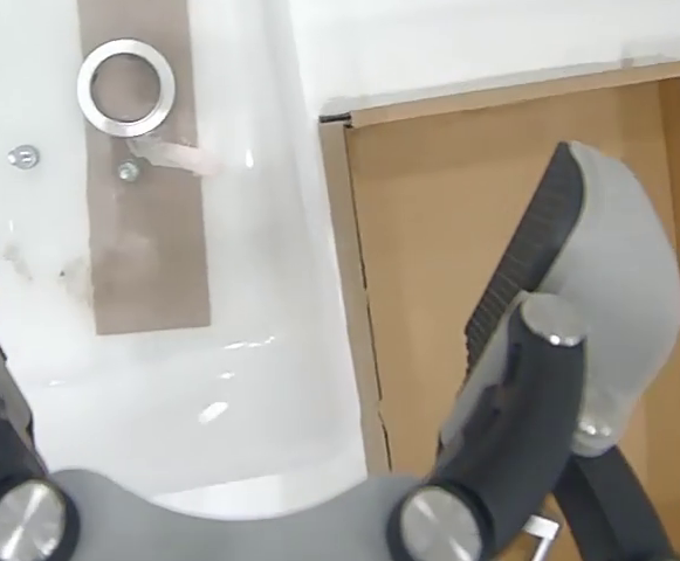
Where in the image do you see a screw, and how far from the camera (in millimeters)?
(129, 170), 280 millimeters

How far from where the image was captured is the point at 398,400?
34.7 centimetres

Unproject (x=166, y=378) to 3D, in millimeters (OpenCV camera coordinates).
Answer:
(-92, 54, 316)

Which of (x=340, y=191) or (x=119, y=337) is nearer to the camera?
(x=340, y=191)

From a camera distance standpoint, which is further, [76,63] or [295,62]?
[295,62]

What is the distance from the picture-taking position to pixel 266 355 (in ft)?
1.079

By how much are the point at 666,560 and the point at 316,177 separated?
248 mm

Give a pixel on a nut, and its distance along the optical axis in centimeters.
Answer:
(23, 158), 26.3 centimeters

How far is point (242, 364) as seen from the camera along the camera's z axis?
1.071 feet

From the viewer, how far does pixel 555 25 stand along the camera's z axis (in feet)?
1.069

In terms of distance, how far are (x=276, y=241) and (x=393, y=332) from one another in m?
0.082

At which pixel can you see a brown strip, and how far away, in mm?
(150, 272), 299 mm

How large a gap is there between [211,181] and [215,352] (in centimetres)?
9.5

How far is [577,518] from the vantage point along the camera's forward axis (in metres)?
0.098

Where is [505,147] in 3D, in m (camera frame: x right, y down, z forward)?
(0.093, -0.075, 0.326)

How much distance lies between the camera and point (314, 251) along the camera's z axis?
32.1cm

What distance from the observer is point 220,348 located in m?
0.321

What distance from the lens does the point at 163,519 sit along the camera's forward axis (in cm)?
6.6

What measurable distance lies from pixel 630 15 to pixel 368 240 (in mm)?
204

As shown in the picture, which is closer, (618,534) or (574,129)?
(618,534)
